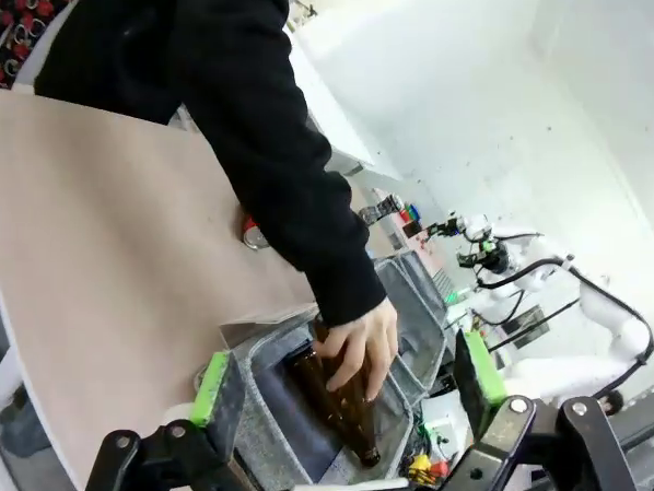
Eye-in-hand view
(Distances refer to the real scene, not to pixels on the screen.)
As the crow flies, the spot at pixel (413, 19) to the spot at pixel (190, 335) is 2630 millimeters.
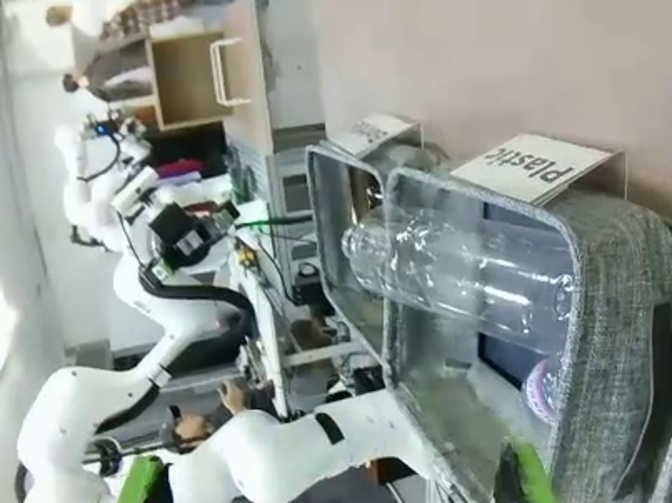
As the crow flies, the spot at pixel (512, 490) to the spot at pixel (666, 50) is 289 millimeters.
